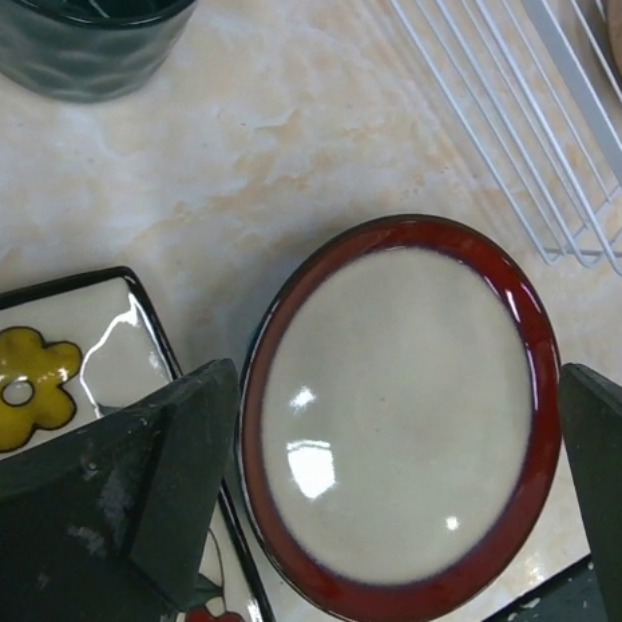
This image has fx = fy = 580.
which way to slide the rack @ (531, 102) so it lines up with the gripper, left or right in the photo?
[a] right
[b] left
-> [b] left
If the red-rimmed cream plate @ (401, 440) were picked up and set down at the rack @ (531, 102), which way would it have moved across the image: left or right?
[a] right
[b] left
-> [a] right
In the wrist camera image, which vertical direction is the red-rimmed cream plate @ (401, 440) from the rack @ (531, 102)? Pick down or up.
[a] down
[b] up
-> [a] down
